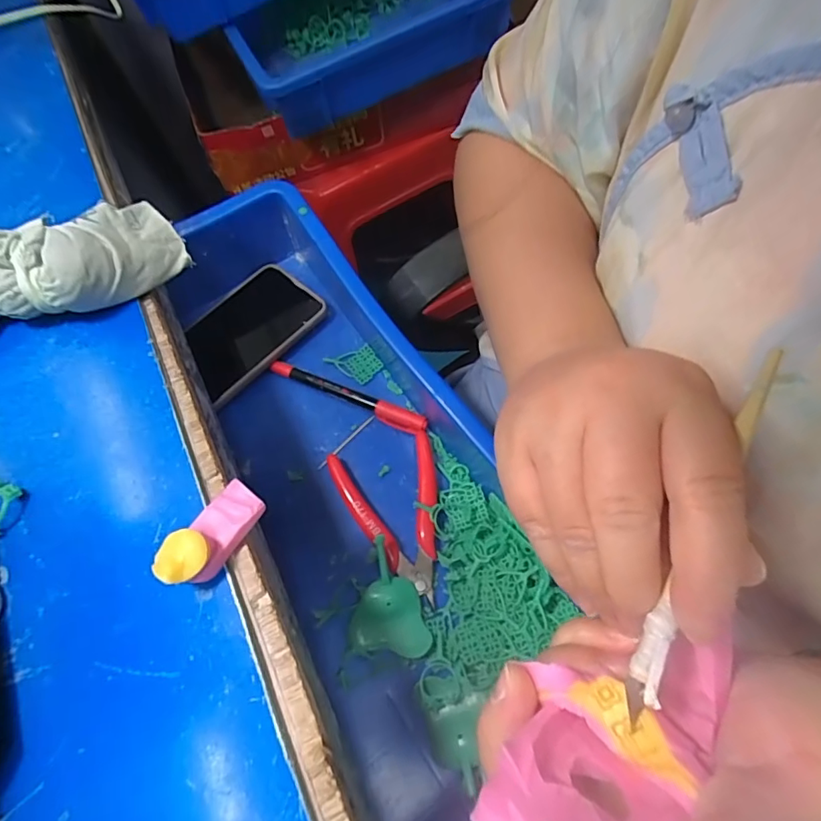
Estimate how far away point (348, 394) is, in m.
0.390
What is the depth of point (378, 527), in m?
0.350
